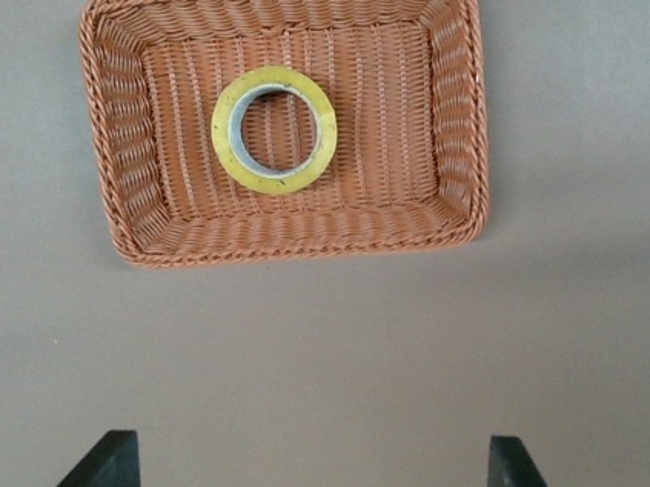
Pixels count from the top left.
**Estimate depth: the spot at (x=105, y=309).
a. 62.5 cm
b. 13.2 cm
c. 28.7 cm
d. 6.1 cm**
a.

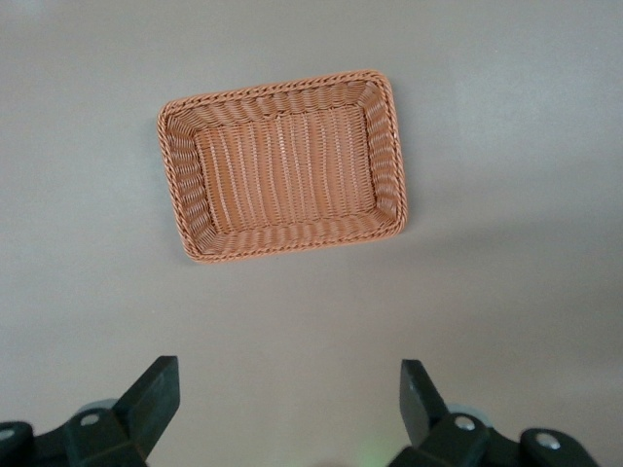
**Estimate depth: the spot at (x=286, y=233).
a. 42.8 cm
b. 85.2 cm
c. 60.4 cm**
c.

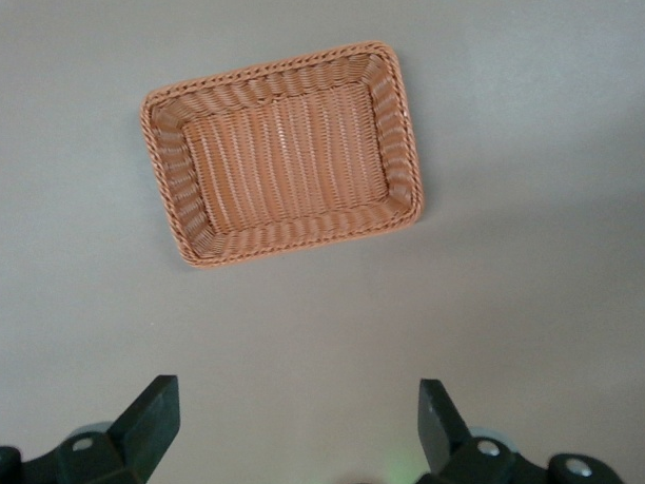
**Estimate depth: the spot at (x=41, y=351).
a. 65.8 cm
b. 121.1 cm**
a.

